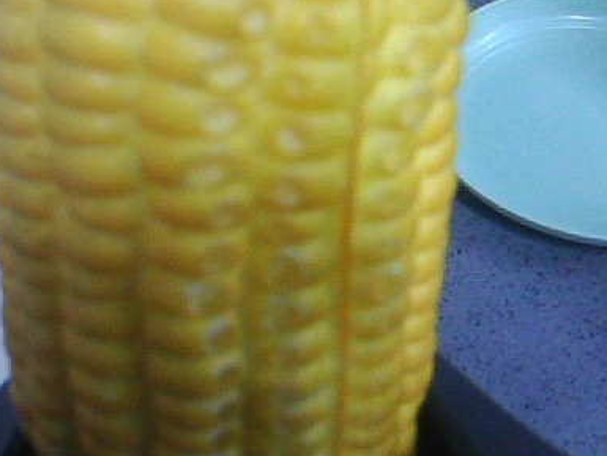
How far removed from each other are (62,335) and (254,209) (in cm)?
2.4

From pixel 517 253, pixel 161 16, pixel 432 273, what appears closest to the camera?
pixel 161 16

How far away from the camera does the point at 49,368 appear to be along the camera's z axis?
80 millimetres

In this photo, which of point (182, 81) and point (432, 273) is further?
point (432, 273)

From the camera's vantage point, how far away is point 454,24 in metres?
0.07

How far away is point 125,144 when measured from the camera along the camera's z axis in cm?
6.7

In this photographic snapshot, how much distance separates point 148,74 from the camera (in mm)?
65

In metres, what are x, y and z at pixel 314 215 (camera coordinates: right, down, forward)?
(0.001, -0.001, 0.072)

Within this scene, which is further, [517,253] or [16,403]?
[517,253]

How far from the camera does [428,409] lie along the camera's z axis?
9.1 cm

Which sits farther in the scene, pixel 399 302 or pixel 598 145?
pixel 598 145

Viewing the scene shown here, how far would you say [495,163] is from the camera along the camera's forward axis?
1.481 feet

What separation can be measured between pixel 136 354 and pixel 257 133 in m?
0.03

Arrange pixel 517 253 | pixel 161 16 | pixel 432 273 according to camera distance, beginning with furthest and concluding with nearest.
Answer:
1. pixel 517 253
2. pixel 432 273
3. pixel 161 16

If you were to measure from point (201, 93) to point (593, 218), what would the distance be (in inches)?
15.59

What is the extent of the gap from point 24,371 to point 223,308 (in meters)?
0.03

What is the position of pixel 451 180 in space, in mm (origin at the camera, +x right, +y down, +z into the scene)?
(16, -5, 85)

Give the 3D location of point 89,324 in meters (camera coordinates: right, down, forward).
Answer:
(-0.021, 0.009, 0.075)

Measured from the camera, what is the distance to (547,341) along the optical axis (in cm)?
39.4

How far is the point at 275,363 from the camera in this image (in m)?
0.08

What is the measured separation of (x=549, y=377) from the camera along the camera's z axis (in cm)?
38.3

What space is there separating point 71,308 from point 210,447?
20mm
